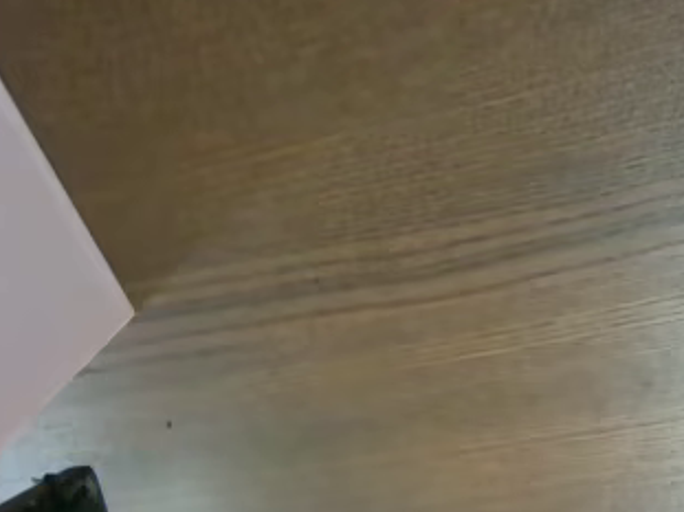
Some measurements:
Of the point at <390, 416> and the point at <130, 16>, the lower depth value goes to the point at <130, 16>.
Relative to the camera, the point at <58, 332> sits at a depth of 26 cm.
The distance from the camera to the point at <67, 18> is 26 cm.
